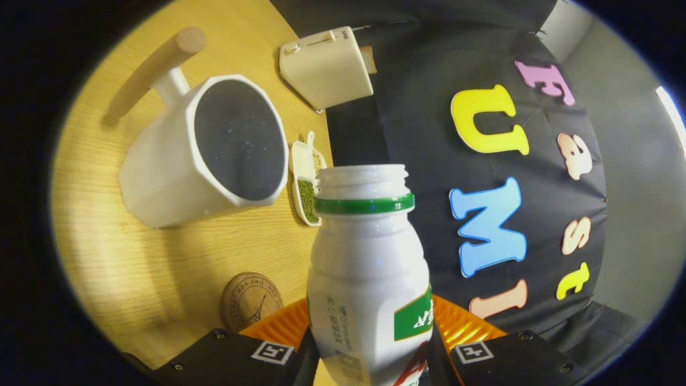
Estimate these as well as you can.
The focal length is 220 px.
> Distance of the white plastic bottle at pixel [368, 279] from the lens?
That's 0.069 meters.
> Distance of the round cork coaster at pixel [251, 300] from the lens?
That's 0.156 meters.
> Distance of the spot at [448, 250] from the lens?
That's 0.613 meters.
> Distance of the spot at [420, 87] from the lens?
That's 0.663 meters.
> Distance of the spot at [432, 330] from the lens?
That's 0.080 meters.
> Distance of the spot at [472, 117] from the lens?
That's 0.621 meters.
